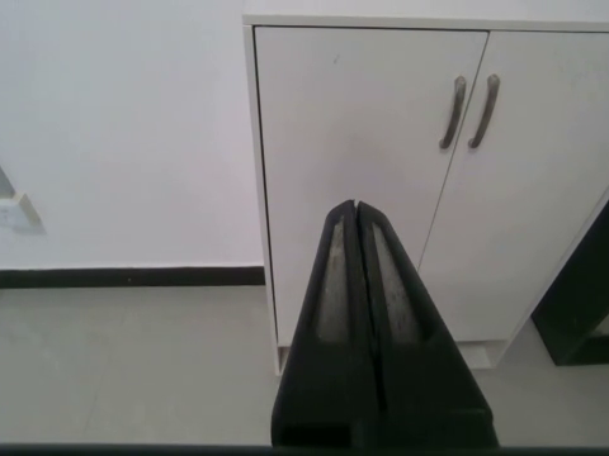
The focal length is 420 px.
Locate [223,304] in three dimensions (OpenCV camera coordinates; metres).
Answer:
(-0.204, 0.195, 1.076)

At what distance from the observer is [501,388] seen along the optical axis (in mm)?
944

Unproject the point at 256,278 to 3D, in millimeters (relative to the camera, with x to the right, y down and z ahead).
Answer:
(-122, 130, 1099)

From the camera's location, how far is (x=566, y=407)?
0.916 metres

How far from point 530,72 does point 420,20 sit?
0.152m

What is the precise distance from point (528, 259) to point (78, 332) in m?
1.000

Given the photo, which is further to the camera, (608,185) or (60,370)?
(60,370)

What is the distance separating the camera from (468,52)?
1.453 ft

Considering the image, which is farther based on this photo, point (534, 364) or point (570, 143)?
point (534, 364)

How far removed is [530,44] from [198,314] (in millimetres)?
901

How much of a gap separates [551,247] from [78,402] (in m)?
0.987

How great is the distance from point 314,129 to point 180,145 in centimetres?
42.8

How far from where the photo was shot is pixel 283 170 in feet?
1.752

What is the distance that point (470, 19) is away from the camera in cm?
41.7

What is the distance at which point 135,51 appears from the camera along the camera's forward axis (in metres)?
0.718

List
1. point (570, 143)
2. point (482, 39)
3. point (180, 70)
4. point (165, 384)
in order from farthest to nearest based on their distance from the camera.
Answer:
1. point (165, 384)
2. point (180, 70)
3. point (570, 143)
4. point (482, 39)

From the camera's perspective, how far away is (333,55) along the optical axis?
1.433ft

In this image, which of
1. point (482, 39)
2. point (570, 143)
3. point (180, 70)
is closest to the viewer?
point (482, 39)

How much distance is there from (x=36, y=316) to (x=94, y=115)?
56.8 centimetres

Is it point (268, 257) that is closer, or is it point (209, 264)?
point (268, 257)

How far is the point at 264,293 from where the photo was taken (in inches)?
43.27

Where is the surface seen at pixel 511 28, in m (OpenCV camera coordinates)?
(0.216, -0.208, 0.427)

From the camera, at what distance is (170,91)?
764mm
